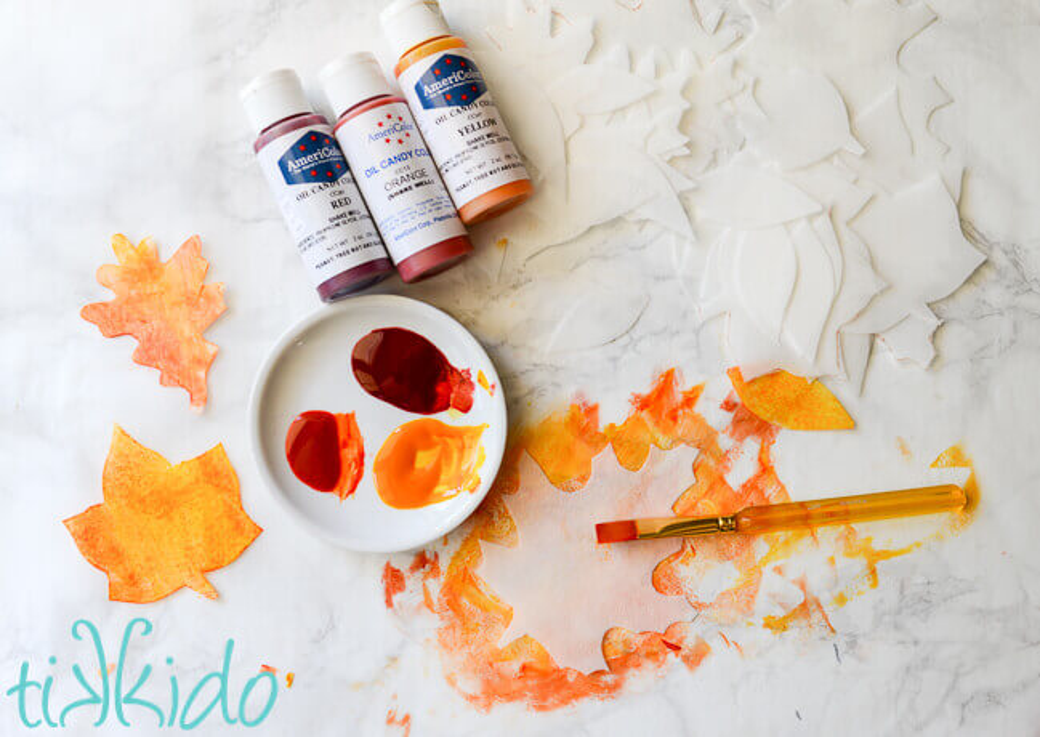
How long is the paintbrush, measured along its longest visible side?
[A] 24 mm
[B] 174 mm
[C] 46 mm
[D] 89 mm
[B] 174 mm
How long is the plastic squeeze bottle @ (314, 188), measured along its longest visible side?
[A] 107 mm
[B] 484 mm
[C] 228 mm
[A] 107 mm
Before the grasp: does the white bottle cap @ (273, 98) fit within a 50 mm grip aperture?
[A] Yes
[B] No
[A] Yes
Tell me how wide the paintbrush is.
12 mm
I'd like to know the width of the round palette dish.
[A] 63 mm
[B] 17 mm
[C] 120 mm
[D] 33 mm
[C] 120 mm
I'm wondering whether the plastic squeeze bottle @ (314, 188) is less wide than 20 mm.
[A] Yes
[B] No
[B] No
